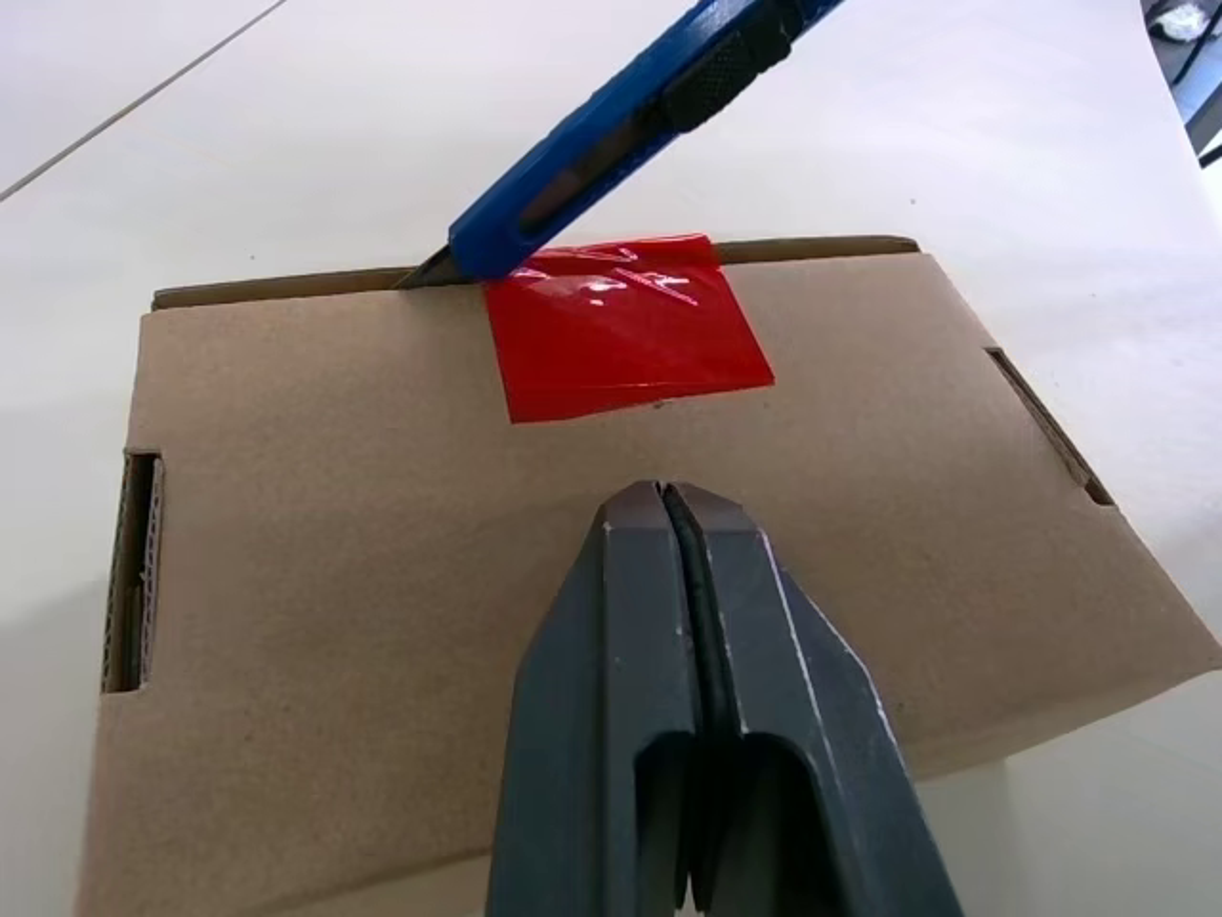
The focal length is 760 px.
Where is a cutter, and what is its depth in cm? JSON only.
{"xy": [602, 144], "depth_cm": 11.8}
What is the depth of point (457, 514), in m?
0.10
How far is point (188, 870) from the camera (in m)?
0.07
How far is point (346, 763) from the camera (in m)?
0.08
